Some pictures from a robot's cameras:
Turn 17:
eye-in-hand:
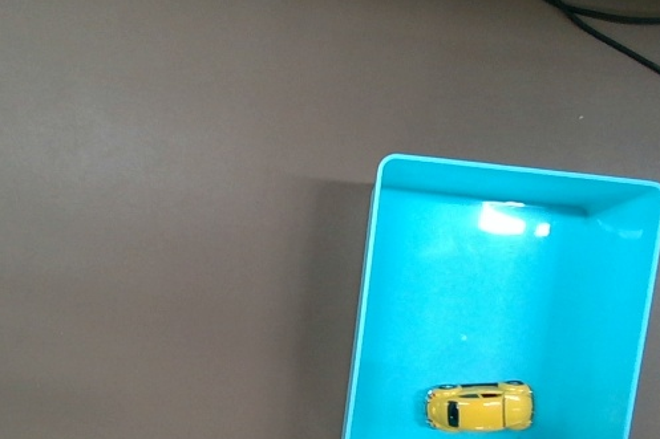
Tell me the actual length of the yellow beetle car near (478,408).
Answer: ~102 mm
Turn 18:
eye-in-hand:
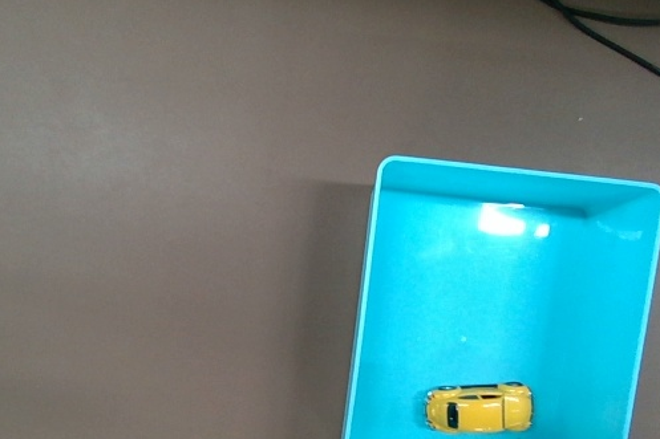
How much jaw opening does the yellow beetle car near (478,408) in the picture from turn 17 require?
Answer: ~45 mm
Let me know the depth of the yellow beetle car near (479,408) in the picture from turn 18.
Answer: ~495 mm
